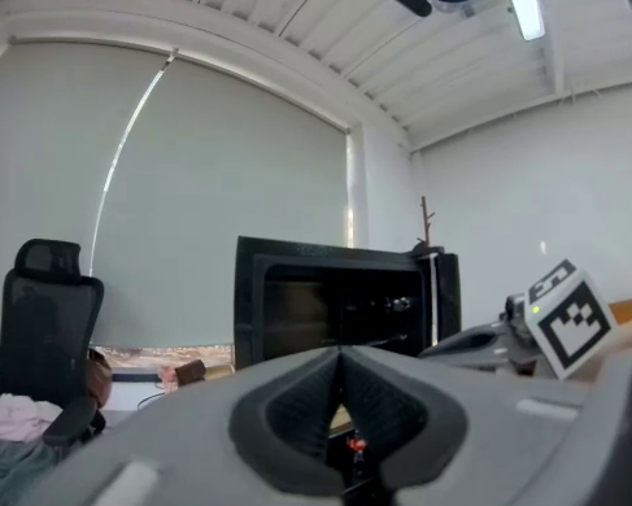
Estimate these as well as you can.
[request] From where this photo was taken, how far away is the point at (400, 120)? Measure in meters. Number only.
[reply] 1.902
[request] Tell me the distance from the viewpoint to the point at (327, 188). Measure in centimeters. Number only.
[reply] 159.1
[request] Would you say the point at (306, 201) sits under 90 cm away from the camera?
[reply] No
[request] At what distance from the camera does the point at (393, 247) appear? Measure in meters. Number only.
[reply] 1.697
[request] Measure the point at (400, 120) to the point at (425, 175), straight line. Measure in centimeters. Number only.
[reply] 73.6
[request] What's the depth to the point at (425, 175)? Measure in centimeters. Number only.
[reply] 207.7
